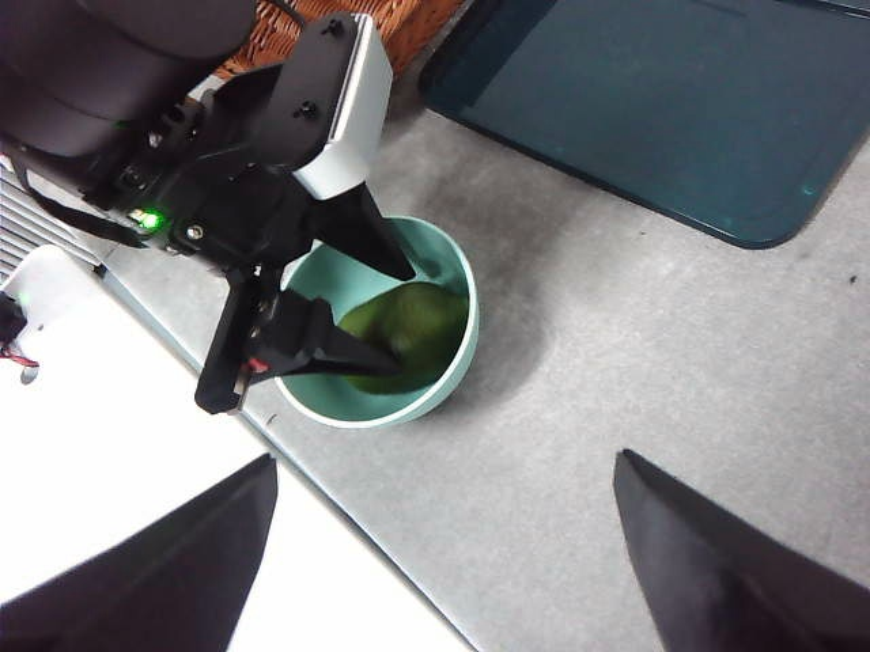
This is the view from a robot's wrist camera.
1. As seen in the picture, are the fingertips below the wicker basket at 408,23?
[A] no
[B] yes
B
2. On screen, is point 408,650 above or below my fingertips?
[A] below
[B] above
A
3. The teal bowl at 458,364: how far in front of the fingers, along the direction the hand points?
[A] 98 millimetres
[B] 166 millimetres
B
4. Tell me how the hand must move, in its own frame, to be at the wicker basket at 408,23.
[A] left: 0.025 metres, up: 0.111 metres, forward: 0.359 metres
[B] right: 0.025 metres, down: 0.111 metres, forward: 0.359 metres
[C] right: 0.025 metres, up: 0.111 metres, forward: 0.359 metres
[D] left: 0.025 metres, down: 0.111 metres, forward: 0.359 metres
A
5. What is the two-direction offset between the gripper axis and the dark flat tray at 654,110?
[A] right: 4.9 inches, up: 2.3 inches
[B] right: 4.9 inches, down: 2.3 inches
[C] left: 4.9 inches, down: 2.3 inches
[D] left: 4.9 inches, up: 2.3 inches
A
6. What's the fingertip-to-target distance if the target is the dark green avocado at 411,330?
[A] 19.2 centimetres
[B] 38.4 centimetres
A
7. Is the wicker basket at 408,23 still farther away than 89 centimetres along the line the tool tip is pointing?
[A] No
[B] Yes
A
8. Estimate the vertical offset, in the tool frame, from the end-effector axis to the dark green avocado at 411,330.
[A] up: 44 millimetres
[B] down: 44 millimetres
B
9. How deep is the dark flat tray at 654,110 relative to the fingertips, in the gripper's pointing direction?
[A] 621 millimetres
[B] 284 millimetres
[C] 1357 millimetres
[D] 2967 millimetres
B
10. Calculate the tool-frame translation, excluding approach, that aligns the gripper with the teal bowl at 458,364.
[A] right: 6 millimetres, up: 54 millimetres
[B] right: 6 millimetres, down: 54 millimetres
B
